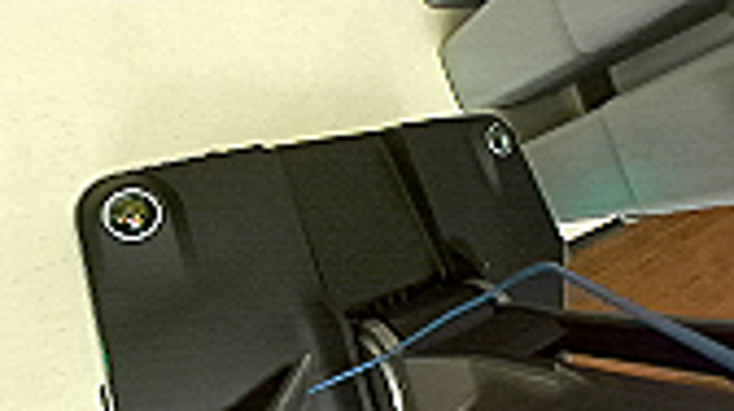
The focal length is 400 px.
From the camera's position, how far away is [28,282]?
0.587 metres

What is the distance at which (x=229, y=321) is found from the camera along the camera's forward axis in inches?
16.87

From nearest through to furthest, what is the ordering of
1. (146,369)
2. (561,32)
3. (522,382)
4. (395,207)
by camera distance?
(522,382) < (146,369) < (395,207) < (561,32)

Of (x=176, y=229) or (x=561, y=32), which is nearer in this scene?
(x=176, y=229)

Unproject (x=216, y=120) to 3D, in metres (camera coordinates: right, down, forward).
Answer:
(-0.290, -0.166, 0.762)

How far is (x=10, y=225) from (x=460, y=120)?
710mm

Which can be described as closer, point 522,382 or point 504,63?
point 522,382

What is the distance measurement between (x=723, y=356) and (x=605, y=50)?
2.286 feet

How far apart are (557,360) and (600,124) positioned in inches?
26.36

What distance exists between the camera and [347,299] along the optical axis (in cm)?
50.1

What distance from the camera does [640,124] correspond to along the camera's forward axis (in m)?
0.697

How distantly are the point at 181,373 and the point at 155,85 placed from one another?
546 millimetres

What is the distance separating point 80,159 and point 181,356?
436 mm

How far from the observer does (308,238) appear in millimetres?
513

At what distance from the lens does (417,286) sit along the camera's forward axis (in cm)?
54.5

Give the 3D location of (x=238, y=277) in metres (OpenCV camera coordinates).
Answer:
(-0.144, 0.080, 0.443)

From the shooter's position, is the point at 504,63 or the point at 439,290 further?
the point at 504,63

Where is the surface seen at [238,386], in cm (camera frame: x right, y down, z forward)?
(-13.5, 19.0, 41.5)

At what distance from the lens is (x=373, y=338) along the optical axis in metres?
0.405

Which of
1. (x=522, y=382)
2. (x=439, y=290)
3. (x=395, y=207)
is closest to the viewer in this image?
(x=522, y=382)

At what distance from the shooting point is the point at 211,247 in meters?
0.442

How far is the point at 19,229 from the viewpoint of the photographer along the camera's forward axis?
59.6 cm

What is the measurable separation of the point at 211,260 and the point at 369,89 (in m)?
0.616
